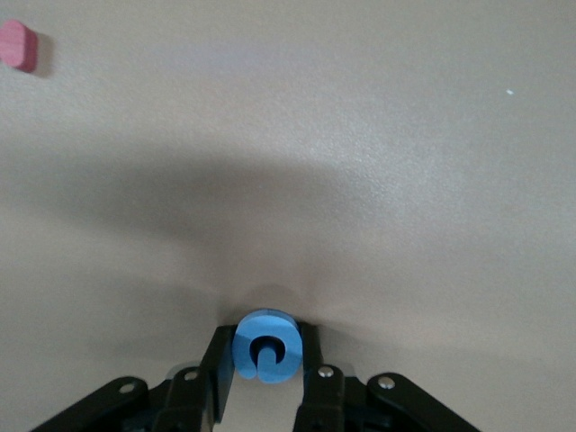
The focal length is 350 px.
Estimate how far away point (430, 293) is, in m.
0.154
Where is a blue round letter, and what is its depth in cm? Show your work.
Pixel: (265, 346)
Opposite edges: (267, 309), (267, 383)
Size in pixels = 383 - 309 = 74 px
Physical size ≈ 3.2 cm
Depth = focal length × physical size / size in pixels = 350 × 3.2 / 74 = 15.1 cm
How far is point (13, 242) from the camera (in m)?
0.147
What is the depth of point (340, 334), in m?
0.155
